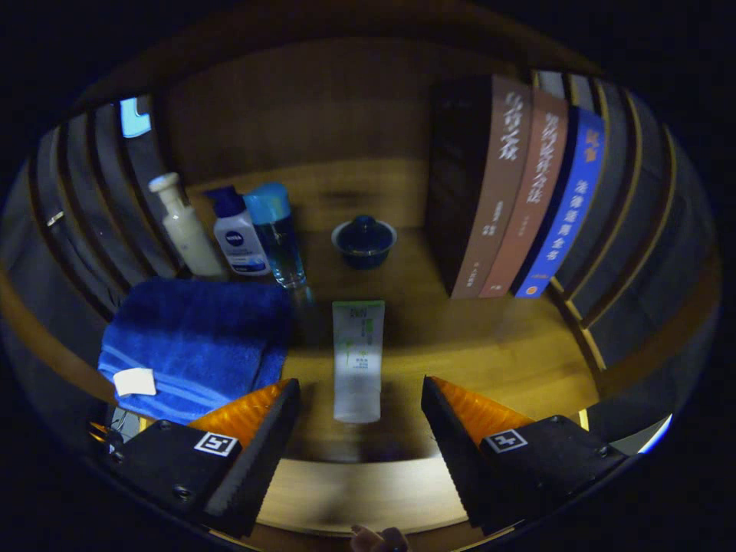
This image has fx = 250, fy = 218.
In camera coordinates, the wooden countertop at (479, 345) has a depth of 20.1 centimeters.
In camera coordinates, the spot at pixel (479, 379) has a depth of 17.5 centimeters.
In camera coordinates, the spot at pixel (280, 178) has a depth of 28.8 centimeters.
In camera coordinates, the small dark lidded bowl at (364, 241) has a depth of 24.4 centimeters.
